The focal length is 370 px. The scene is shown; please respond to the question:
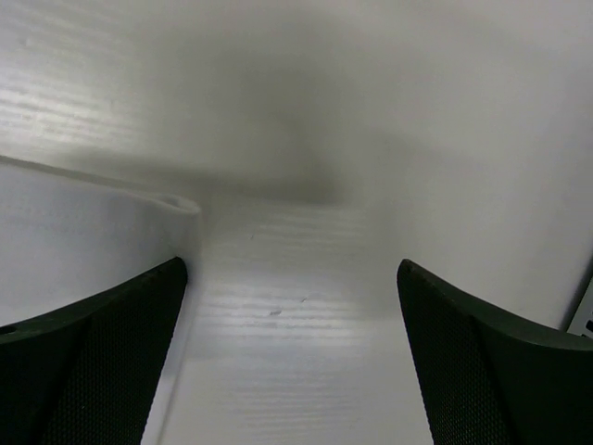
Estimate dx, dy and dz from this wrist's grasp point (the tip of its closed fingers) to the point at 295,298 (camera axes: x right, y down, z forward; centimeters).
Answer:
(0.1, 1.9, 2.6)

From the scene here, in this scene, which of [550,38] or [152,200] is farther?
[550,38]

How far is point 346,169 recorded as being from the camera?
165 millimetres

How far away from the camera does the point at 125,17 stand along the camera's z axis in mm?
120

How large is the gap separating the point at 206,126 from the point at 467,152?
0.130 metres

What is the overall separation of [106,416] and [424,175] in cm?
15.9

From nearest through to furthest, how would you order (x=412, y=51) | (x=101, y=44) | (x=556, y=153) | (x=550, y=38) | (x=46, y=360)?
1. (x=46, y=360)
2. (x=101, y=44)
3. (x=412, y=51)
4. (x=550, y=38)
5. (x=556, y=153)

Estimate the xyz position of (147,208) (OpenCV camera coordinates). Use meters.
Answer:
(-0.061, -0.005, 0.140)

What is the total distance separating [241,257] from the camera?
0.524ft

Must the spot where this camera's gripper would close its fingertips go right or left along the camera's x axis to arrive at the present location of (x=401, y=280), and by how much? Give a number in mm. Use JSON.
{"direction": "right", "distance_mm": 43}

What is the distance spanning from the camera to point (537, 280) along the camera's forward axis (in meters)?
0.237

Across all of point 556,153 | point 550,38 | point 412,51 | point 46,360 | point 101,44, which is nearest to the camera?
point 46,360

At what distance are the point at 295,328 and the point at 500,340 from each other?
122mm

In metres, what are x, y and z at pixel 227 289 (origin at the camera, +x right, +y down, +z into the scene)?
(-0.034, 0.031, 0.162)

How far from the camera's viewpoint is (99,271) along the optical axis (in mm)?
141

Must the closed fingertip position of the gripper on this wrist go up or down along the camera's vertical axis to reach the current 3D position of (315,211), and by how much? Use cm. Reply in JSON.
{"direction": "up", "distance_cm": 2.3}

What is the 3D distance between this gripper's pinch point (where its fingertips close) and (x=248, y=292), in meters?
0.029

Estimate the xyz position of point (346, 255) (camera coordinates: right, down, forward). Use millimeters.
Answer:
(21, 17, 179)

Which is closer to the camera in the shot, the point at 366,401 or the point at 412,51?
the point at 412,51

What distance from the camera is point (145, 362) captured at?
11.2cm

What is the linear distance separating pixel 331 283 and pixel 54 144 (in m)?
0.128

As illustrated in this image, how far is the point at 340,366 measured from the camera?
198 millimetres

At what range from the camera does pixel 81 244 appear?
0.444 feet

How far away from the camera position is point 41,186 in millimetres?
126

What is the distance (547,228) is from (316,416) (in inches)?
7.10

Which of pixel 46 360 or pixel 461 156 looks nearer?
pixel 46 360

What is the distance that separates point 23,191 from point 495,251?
0.757ft
